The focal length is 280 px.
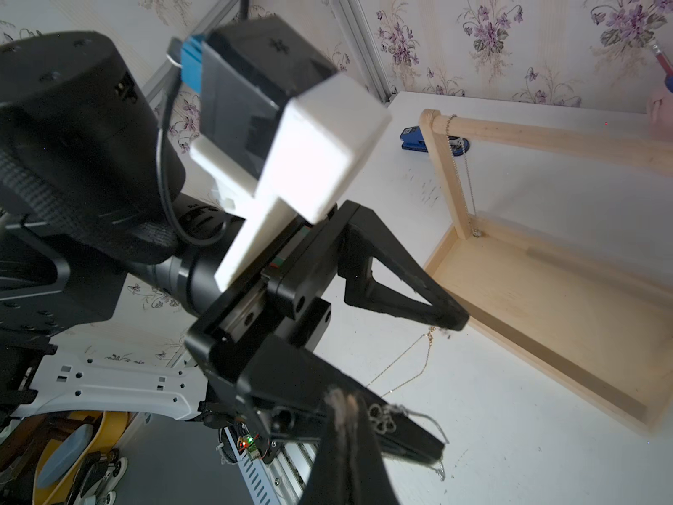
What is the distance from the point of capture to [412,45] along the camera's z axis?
664 mm

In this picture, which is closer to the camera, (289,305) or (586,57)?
(289,305)

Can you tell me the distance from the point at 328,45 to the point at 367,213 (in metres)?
0.711

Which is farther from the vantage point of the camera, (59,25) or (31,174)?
(59,25)

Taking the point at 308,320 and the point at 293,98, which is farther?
the point at 308,320

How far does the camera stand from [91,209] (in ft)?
0.398

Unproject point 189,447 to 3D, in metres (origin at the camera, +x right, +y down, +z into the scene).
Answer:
(-0.306, 0.377, 0.597)

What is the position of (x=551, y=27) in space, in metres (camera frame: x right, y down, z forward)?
(0.359, -0.351, 0.462)

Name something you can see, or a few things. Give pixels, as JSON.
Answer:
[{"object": "silver necklace", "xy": [383, 415]}]

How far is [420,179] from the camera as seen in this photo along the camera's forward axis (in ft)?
1.999

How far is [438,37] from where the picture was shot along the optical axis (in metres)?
0.608

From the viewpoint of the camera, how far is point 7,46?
11.9 centimetres

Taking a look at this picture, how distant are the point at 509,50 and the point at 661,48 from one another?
0.212 m

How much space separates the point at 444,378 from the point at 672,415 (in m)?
0.234

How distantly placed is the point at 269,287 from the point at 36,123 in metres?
0.096

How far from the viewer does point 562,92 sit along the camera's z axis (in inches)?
20.53

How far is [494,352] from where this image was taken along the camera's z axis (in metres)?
0.401

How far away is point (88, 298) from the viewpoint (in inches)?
6.19
